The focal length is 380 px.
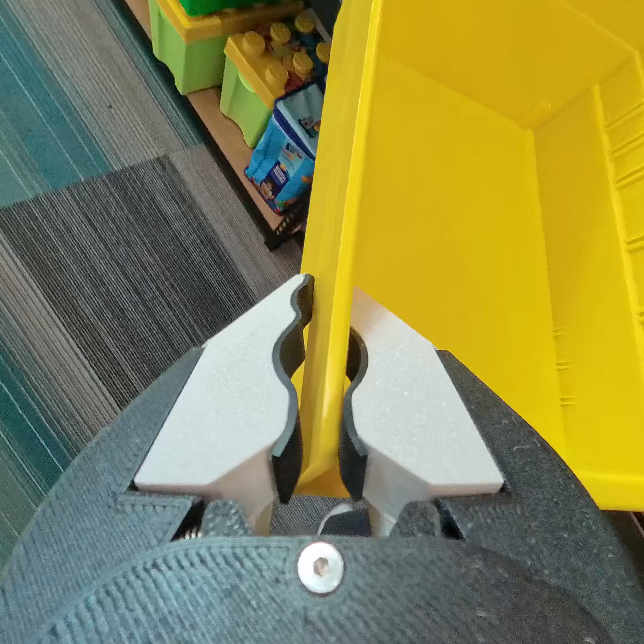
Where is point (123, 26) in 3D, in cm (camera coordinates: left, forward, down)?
(59.4, 111.8, -89.0)

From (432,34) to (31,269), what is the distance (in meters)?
1.031

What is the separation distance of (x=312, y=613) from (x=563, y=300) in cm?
27.0

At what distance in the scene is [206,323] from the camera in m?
1.074

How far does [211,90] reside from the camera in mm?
1103

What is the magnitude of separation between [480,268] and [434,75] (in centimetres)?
14.8

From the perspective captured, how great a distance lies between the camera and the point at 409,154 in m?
0.247

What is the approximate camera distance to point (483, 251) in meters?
0.252

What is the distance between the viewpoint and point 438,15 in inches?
9.25

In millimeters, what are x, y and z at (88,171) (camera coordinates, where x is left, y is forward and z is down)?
(622, 1011, -405)

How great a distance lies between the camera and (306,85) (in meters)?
0.884

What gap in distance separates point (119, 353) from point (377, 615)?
106.1cm

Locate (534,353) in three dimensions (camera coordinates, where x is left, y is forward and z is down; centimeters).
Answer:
(-13.9, 24.6, 2.0)

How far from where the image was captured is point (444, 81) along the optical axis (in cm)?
27.2

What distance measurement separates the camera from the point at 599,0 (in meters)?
0.220

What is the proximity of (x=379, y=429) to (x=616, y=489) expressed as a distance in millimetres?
191

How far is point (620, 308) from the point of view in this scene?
0.735 ft

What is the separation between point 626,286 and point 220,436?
0.836 feet
